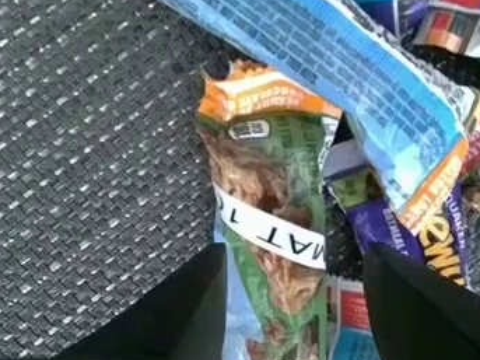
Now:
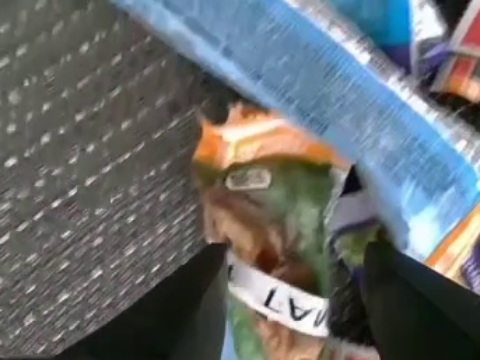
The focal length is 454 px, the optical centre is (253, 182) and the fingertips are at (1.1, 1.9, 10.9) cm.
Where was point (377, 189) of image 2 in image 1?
[364, 132]
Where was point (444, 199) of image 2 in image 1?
[424, 139]
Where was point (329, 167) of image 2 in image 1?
[321, 117]
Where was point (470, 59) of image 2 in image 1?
[449, 13]
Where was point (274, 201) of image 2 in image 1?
[273, 148]
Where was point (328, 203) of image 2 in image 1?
[321, 150]
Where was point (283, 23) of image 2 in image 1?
out of view
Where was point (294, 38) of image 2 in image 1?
out of view
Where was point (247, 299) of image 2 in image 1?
[252, 237]
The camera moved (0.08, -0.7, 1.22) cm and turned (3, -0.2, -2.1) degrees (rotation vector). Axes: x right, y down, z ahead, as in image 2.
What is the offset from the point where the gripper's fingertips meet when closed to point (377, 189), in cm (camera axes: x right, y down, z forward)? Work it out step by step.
Same point in image 1: (364, 132)
Lens distortion: small
Without the rotation = (364, 132) rotated by (-3, 0.2, 2.1) degrees = (367, 160)
Parallax in y = 160 − 189 = -29 px
Pixels from centre = 160 − 182 = -22 px
Depth = (focal length × move down − pixels from centre × move ahead) ÷ parallax = (454 × (-0.7) − (-22) × 1.22) ÷ (-29) = (-317.8 − (-26.84)) ÷ (-29) = -290.96 ÷ (-29) = 10.0 cm
Right of the camera = (x − centre x) × depth ÷ focal length = (377 − 253) × 10.0 ÷ 454 = 2.7 cm
Down from the camera = (y − centre y) × depth ÷ focal length = (189 − 182) × 10.0 ÷ 454 = 0.2 cm
From the fingertips = (right, down, depth) − fingertips = (2.7, 0.2, 10.0) − (1.1, 1.9, 10.9) = (1.6, -1.7, -0.9) cm
Between the fingers? no
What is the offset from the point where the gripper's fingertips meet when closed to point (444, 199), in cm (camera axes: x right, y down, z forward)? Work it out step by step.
Same point in image 1: (424, 139)
Lens distortion: small
Without the rotation = (424, 139) rotated by (-3, 0.2, 2.1) degrees = (426, 169)
Parallax in y = 169 − 199 = -30 px
Pixels from centre = 169 − 182 = -13 px
Depth = (focal length × move down − pixels from centre × move ahead) ÷ parallax = (454 × (-0.7) − (-13) × 1.22) ÷ (-30) = (-317.8 − (-15.86)) ÷ (-30) = -301.94 ÷ (-30) = 10.1 cm
Right of the camera = (x − centre x) × depth ÷ focal length = (444 − 253) × 10.1 ÷ 454 = 4.2 cm
Down from the camera = (y − centre y) × depth ÷ focal length = (199 − 182) × 10.1 ÷ 454 = 0.4 cm
From the fingertips = (right, down, depth) − fingertips = (4.2, 0.4, 10.1) − (1.1, 1.9, 10.9) = (3.1, -1.5, -0.8) cm
Between the fingers? maybe
